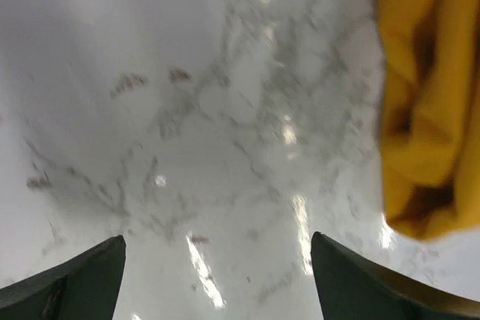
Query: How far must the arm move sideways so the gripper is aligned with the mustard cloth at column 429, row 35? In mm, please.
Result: right 81 millimeters
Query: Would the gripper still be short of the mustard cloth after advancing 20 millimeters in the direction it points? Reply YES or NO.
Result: YES
